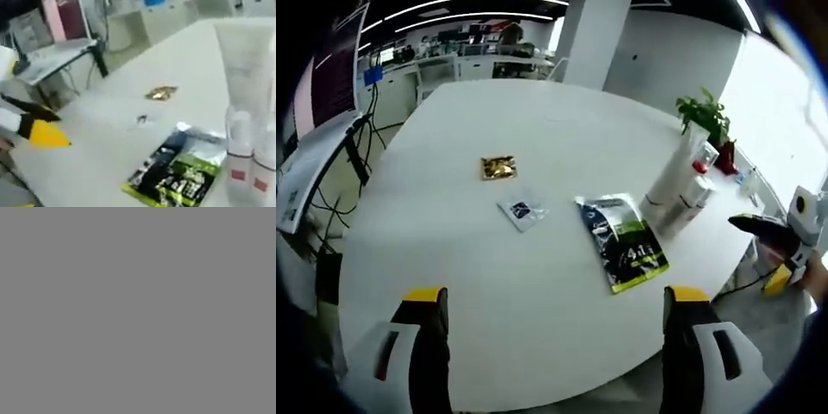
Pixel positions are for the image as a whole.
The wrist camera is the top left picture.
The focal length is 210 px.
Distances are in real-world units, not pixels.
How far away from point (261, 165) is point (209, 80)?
34.8 cm

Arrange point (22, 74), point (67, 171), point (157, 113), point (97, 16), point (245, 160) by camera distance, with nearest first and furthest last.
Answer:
point (245, 160), point (67, 171), point (157, 113), point (22, 74), point (97, 16)

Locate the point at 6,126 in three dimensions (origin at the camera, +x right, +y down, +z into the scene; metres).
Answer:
(-0.161, 0.026, 0.216)

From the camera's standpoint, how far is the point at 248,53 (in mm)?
169

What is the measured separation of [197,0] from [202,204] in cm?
212.3

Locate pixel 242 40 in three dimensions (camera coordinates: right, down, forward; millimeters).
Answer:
(94, -59, 168)

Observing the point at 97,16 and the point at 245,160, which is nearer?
the point at 245,160

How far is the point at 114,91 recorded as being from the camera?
1.965 ft

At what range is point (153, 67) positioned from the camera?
0.671 m

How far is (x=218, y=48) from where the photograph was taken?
648mm

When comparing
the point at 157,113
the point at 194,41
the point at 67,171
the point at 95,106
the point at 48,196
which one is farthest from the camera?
the point at 194,41

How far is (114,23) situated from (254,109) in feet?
12.007

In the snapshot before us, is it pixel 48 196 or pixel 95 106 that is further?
pixel 95 106

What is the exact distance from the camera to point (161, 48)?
2.729 feet

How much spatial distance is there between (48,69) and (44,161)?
1.002 ft

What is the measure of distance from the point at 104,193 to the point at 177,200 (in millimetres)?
114

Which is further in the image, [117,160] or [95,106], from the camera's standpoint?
[95,106]

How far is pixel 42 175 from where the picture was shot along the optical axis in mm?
375

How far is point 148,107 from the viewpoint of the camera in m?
0.463

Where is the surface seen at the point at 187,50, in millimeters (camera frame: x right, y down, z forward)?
(176, -192, 716)

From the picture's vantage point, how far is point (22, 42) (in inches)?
166.83

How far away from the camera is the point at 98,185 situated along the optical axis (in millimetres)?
310

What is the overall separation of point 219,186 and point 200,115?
0.165 meters
